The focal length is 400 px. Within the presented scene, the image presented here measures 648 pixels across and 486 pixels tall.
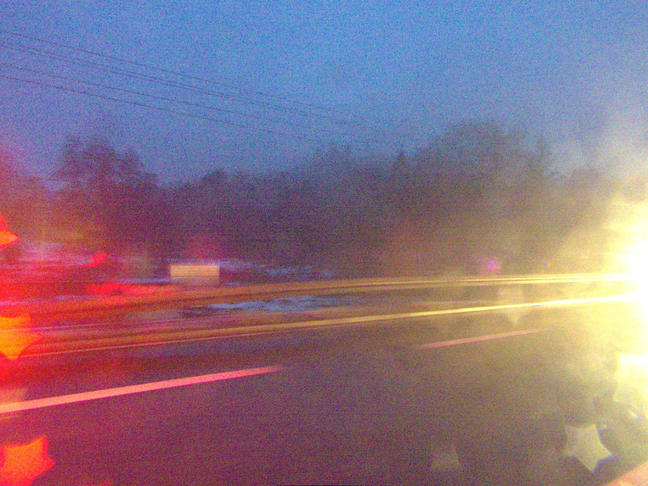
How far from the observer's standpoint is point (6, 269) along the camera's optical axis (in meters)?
63.4

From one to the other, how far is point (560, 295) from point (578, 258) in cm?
1651

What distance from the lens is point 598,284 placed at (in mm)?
14512

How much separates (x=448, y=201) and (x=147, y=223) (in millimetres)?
56654

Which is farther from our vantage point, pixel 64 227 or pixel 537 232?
pixel 64 227

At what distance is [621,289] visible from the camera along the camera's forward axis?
14935mm

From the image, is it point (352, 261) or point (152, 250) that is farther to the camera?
point (152, 250)

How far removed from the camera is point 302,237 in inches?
2849

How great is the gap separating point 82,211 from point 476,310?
84355 mm

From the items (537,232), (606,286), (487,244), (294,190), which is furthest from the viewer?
(294,190)

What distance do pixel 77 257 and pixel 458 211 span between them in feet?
225

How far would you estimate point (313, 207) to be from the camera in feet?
236

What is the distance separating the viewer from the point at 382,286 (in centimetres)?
974

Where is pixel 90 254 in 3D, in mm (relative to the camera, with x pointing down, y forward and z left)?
(2150, 77101, 45117)

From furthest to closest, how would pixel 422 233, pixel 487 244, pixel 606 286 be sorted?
pixel 487 244 → pixel 422 233 → pixel 606 286

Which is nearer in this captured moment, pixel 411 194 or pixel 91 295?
pixel 91 295

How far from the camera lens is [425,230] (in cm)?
2979

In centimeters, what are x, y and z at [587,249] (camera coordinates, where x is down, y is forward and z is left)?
(41, 2707, -1788)

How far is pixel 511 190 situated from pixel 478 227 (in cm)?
3929

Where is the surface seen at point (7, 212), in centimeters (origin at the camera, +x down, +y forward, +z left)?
(-445, 6123, 4847)

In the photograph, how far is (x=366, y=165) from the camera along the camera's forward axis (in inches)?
2332

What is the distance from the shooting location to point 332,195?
56.3m

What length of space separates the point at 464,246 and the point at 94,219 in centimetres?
7203
